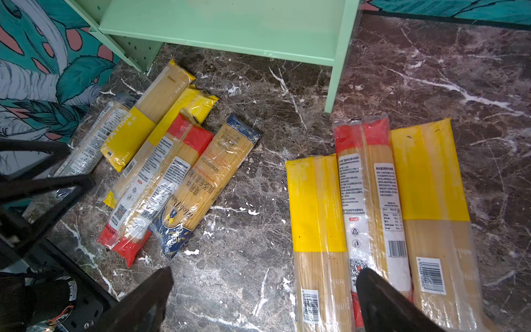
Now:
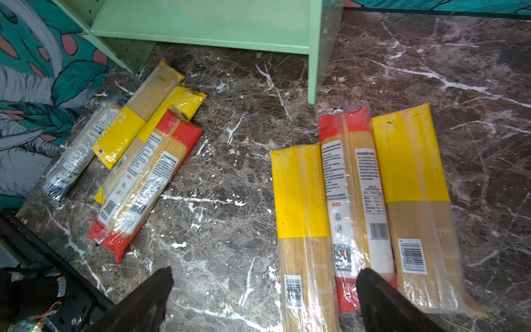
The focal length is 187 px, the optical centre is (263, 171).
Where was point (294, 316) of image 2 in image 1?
[311, 330]
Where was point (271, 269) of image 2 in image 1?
[286, 280]
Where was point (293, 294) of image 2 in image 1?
[310, 309]
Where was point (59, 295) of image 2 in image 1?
[70, 298]
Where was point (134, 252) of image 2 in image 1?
[146, 258]
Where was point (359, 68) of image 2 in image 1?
[377, 76]
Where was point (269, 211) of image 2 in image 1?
[283, 221]
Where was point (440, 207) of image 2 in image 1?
[460, 227]
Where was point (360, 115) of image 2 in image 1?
[379, 128]
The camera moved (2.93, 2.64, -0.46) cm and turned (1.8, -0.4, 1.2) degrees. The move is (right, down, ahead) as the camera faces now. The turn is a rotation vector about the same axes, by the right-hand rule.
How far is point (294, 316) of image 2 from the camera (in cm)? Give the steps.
In image 1: (311, 330)
Lens distortion: small, but non-square pixels can throw off triangulation
Depth by eye: about 24.9 cm
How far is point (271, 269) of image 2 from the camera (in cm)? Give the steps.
In image 1: (286, 280)
Lens distortion: small, but non-square pixels can throw off triangulation
Depth by eye: about 30.1 cm
